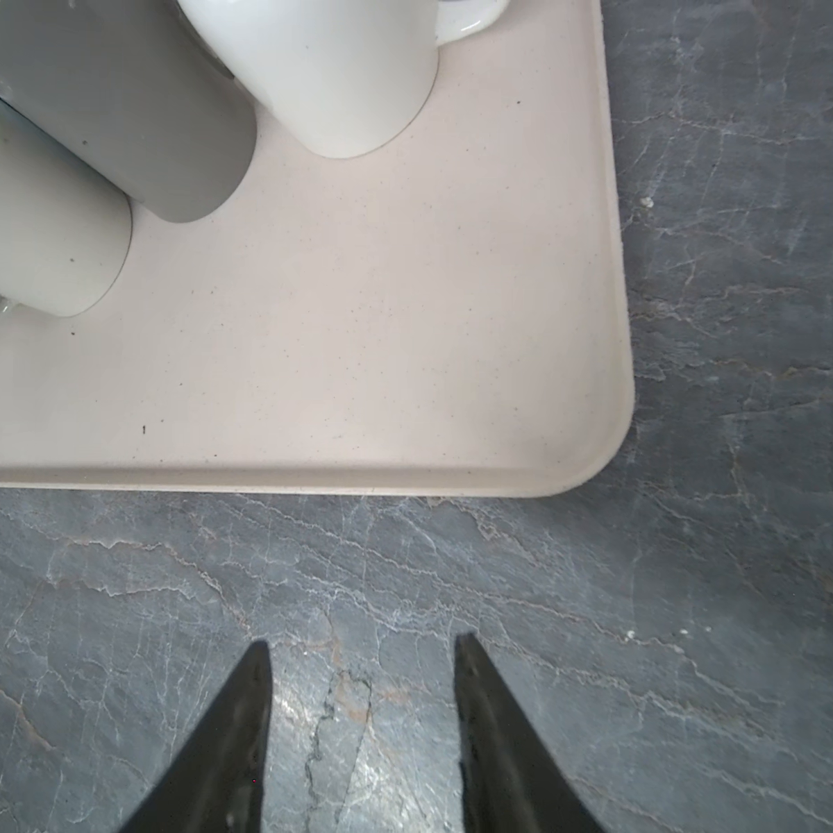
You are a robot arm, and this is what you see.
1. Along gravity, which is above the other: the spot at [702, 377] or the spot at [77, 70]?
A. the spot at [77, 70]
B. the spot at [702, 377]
A
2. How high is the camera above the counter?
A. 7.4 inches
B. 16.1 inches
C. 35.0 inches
A
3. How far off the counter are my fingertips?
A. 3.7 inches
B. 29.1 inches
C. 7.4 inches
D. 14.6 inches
A
